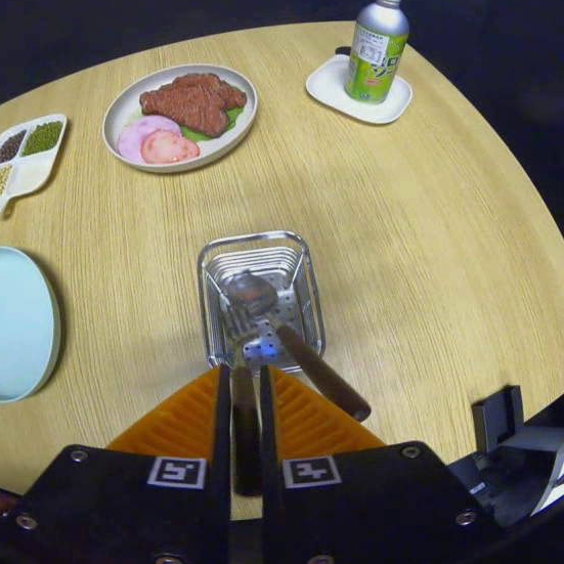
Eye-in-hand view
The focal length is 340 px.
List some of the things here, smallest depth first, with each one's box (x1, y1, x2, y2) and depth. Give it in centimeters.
- pink tomato slice: [140, 130, 200, 164]; 38.3 cm
- brown fried meat: [139, 73, 247, 137]; 39.1 cm
- white divided dish: [306, 55, 413, 125]; 41.9 cm
- white round plate: [102, 63, 258, 173]; 42.7 cm

